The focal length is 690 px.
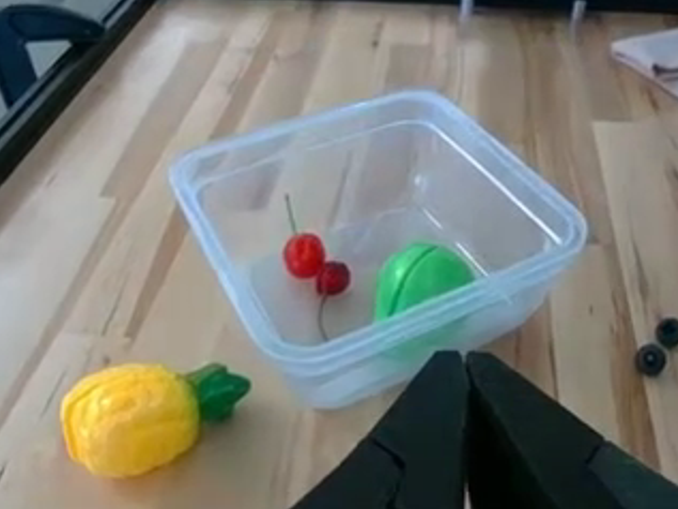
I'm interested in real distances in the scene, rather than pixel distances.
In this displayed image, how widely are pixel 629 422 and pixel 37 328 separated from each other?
0.312m

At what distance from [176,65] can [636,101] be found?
384 millimetres

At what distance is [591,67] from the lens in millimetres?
573

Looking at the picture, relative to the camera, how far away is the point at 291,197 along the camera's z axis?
1.459 feet

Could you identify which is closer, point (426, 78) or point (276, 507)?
point (276, 507)

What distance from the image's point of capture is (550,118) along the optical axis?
51.7 cm

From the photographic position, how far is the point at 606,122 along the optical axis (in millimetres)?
510

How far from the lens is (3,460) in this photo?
0.330m

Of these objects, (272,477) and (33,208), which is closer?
(272,477)

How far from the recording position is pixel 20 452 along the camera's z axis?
33.3 cm

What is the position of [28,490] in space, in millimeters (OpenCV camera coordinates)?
(-136, 105, 318)

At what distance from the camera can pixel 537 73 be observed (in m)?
0.572

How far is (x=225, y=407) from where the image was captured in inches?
12.92

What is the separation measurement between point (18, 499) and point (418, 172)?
28.6cm

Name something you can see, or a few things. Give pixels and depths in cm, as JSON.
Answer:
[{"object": "yellow pineapple", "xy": [133, 418], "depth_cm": 29.8}, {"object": "green ball", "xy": [422, 279], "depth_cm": 33.5}]

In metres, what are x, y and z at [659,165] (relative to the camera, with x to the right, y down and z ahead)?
(0.225, -0.063, 0.466)

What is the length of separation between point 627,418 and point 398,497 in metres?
0.295

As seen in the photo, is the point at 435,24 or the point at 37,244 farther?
the point at 435,24
